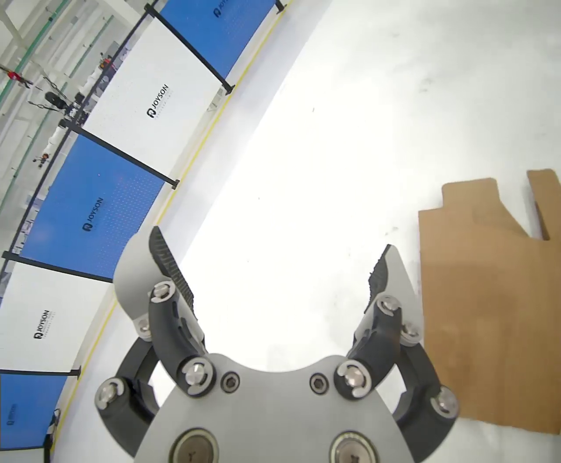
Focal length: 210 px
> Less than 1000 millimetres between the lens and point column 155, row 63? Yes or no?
no
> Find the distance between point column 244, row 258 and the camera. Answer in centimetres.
approx. 32.5 centimetres
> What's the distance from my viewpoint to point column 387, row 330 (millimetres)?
approx. 75 millimetres
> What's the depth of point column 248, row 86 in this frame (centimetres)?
approx. 232.6 centimetres
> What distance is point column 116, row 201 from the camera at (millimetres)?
approx. 2214 millimetres
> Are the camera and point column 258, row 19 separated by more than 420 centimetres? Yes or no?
no
